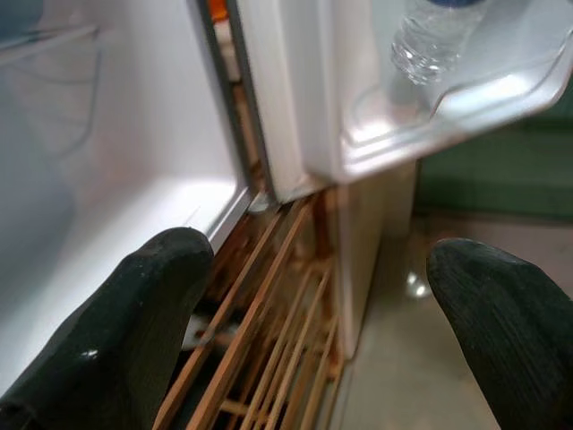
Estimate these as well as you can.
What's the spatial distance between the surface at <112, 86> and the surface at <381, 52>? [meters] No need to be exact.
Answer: Straight line: 0.28 m.
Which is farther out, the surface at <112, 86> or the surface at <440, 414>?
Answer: The surface at <440, 414> is further away.
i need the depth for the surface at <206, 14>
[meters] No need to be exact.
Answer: Its depth is about 0.30 m.
